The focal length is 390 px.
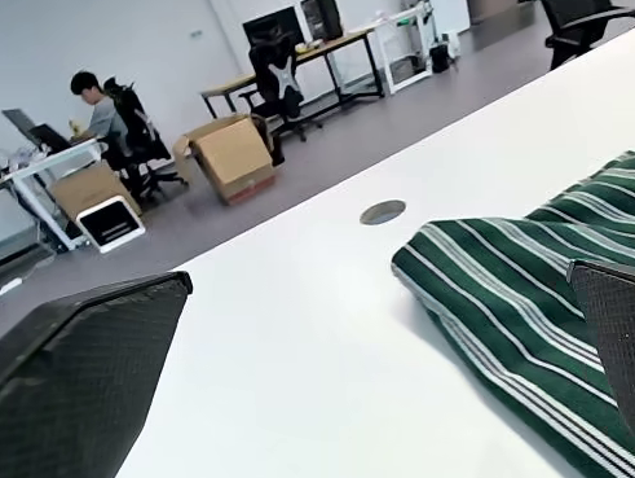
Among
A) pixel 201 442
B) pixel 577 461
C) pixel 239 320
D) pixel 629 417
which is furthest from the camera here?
pixel 239 320

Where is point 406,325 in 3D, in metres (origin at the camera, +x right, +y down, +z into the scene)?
(0.068, 0.066, 0.287)

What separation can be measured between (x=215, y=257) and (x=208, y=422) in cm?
27.7

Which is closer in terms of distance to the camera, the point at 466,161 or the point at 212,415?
the point at 212,415

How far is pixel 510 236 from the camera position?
0.294 metres

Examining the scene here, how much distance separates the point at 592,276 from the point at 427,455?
16.1 centimetres

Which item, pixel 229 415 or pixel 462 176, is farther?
pixel 462 176

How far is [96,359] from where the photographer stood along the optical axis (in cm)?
6.7

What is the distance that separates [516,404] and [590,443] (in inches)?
1.53

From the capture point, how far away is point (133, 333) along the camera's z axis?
0.078 meters

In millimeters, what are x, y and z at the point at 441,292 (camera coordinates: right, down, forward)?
(92, 39, 281)

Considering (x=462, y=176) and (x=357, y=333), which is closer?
(x=357, y=333)

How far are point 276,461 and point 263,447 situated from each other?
0.052ft

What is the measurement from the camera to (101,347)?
69 millimetres

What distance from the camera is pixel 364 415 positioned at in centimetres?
24.1

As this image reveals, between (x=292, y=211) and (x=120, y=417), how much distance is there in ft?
1.667

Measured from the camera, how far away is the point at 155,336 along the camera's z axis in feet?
0.283

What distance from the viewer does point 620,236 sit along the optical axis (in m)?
0.272

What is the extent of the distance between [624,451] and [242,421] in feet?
0.739

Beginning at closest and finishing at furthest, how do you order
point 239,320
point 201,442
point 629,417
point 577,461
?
point 629,417 → point 577,461 → point 201,442 → point 239,320

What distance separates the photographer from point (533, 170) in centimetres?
42.8

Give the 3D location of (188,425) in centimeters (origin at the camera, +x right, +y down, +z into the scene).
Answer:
(-9.5, 13.8, 29.3)

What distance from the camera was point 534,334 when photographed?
227mm
